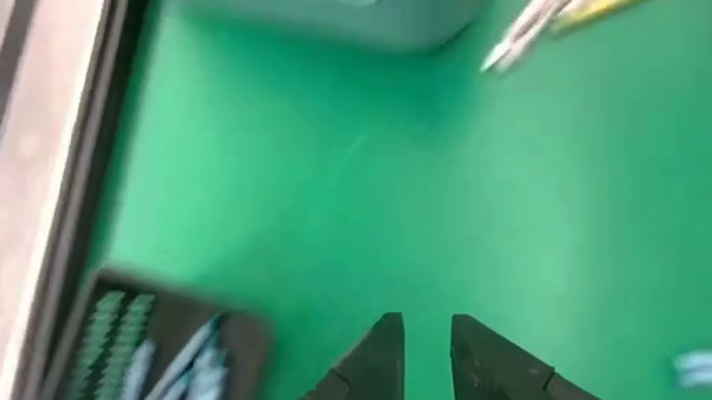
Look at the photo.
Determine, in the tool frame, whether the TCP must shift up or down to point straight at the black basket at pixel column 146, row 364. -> down
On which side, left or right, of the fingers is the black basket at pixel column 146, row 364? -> left
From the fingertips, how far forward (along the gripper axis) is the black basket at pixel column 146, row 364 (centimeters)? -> 15.4 centimeters
